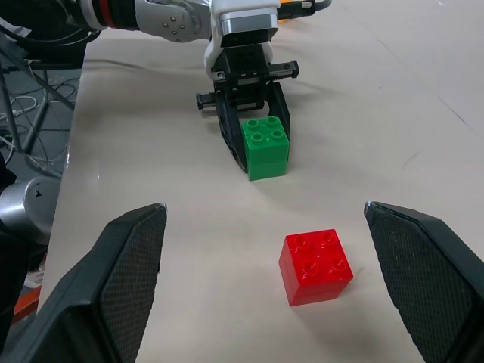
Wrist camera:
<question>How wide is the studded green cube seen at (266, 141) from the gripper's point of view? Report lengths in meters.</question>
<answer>Approx. 0.033 meters.</answer>
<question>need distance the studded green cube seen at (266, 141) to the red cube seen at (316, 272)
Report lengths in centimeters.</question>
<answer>Approx. 10.4 centimeters.</answer>
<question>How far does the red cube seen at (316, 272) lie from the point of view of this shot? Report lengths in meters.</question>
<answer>Approx. 0.157 meters.</answer>
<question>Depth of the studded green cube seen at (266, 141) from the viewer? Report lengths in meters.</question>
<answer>Approx. 0.223 meters.</answer>
